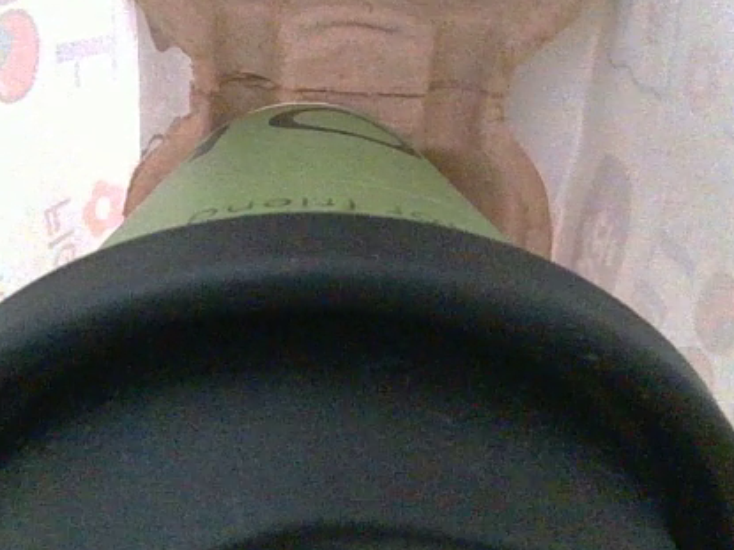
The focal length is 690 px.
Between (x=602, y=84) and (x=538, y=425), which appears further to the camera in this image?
(x=602, y=84)

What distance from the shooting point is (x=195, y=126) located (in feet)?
0.609

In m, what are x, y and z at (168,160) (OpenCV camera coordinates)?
(-0.054, -0.031, 0.184)

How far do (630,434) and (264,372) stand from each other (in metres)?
0.037

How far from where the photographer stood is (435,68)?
0.601 ft

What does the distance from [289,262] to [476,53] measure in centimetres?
14.3

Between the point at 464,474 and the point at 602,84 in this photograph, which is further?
the point at 602,84

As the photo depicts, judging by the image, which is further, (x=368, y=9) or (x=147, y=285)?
(x=368, y=9)

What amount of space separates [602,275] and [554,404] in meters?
0.145

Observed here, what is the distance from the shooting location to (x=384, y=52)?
0.179m

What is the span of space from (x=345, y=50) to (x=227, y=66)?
3.2 centimetres

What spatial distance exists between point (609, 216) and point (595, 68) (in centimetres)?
4.0

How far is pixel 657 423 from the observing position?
0.065 meters

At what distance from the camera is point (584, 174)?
0.200 meters

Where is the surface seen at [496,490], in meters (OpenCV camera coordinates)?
(0.009, 0.016, 0.051)

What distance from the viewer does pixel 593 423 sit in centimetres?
6.5

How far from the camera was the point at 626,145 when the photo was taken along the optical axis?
0.188 m

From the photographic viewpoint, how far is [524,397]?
0.199 feet

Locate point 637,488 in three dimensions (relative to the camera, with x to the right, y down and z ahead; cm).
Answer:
(2.4, 1.9, 6.3)

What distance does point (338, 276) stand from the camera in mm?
55

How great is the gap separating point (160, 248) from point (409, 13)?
0.453 feet
